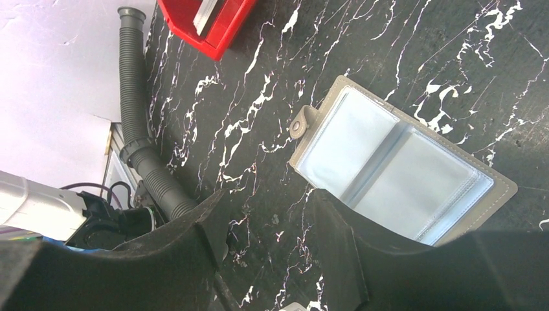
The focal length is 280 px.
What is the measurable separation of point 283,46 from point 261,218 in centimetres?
20.7

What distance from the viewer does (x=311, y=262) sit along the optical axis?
11.62 inches

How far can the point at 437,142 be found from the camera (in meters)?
0.208

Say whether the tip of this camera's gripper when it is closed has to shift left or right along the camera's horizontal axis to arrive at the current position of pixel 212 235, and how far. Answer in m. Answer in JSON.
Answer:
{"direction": "left", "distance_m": 0.021}

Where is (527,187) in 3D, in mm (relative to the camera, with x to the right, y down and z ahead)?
(163, 19, 180)

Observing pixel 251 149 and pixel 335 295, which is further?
pixel 251 149

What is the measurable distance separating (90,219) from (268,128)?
320 mm

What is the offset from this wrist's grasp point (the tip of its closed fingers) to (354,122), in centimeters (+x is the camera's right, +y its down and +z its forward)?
(7.1, -5.0, 9.4)

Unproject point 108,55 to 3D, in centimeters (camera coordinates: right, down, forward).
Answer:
(-37.1, -22.9, 61.9)

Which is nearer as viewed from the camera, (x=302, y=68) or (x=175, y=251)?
(x=175, y=251)

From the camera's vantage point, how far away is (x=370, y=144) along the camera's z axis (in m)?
0.235

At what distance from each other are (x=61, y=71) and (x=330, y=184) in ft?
2.072

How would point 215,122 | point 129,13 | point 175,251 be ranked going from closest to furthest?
1. point 175,251
2. point 215,122
3. point 129,13

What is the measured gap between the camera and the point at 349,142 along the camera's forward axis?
24.7cm

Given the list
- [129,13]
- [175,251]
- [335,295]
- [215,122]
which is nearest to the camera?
[175,251]

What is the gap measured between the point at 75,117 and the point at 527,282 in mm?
803

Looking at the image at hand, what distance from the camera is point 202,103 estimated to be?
0.439 meters

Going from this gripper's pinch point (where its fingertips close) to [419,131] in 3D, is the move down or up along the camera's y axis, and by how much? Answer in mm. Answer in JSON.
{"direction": "up", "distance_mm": 39}

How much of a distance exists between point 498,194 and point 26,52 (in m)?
0.753

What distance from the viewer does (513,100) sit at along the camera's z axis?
0.185m

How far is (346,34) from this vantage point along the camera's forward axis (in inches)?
10.62

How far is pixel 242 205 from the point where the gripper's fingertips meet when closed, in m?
0.231

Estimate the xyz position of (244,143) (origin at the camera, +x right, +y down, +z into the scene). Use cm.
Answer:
(-4.0, -2.0, 37.1)

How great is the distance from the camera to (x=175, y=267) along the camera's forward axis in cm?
6.5

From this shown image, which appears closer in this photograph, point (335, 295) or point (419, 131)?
point (335, 295)

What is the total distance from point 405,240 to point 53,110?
2.516ft

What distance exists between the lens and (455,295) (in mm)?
38
